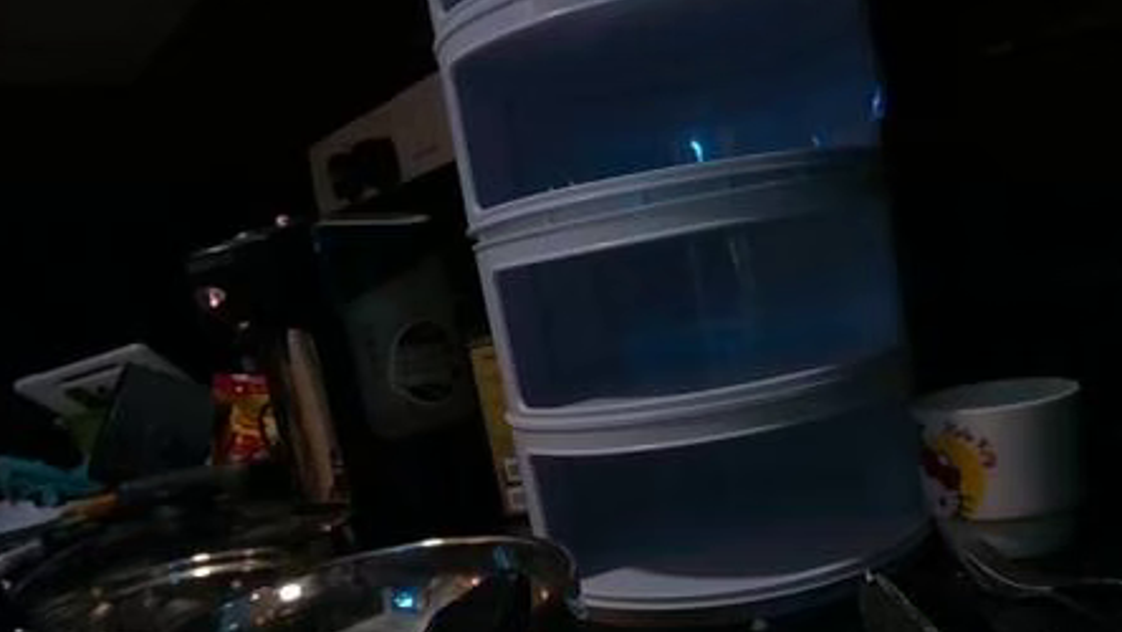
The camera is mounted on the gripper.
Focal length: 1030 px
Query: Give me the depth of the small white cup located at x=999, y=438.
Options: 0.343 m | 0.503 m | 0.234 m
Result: 0.503 m
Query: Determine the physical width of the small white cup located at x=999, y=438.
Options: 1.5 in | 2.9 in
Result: 2.9 in
